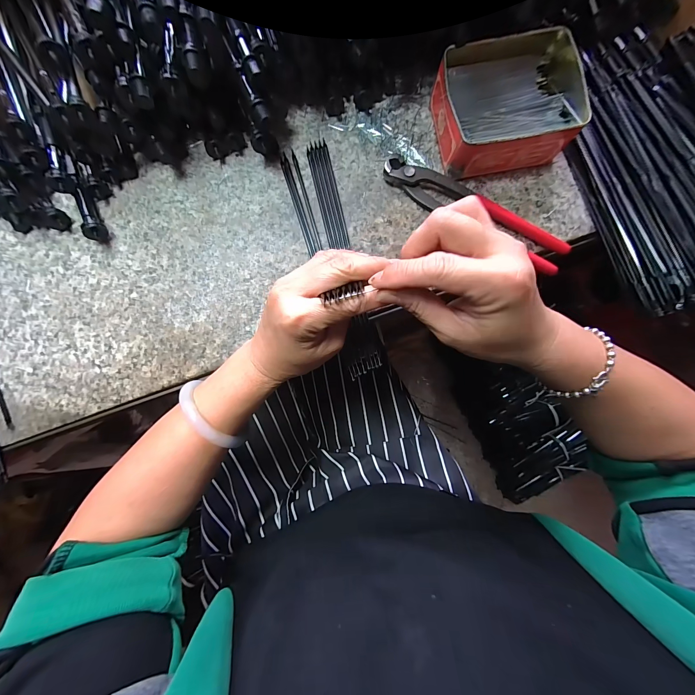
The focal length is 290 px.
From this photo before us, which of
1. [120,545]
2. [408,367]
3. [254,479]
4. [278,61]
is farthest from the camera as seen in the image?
[408,367]

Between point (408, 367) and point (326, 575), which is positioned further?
point (408, 367)

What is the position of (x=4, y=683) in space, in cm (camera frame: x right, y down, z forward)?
(-18.7, 18.4, 16.0)

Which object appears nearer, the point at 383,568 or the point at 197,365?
the point at 383,568

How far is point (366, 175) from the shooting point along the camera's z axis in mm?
305

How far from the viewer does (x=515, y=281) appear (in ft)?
0.484

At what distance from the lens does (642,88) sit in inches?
12.14

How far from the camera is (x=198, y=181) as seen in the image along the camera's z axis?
30.5 cm

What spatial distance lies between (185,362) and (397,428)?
285 millimetres

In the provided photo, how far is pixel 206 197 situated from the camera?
304 mm

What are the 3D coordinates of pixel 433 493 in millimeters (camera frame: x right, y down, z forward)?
(104, 176, 354)

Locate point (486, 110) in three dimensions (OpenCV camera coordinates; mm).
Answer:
(134, -230, 285)

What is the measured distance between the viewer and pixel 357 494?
1.142 feet

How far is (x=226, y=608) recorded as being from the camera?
23.2 cm

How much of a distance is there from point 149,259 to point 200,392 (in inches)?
6.44

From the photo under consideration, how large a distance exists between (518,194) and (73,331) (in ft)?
1.554

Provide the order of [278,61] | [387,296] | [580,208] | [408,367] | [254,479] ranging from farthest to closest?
[408,367] > [254,479] > [580,208] > [278,61] > [387,296]

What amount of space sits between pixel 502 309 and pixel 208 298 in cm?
26.4

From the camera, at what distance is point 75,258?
298 mm

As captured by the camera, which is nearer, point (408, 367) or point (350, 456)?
point (350, 456)

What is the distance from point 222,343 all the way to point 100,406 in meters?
0.134

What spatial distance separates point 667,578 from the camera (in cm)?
18.8

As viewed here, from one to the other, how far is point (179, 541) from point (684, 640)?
1.083 feet
